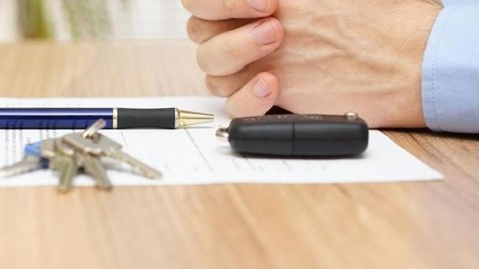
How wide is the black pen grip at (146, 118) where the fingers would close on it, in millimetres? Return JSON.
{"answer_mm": 9}

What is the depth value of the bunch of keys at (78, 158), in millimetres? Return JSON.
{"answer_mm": 604}

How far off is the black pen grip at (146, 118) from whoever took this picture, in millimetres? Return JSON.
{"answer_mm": 696}

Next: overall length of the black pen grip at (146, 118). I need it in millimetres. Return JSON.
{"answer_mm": 30}

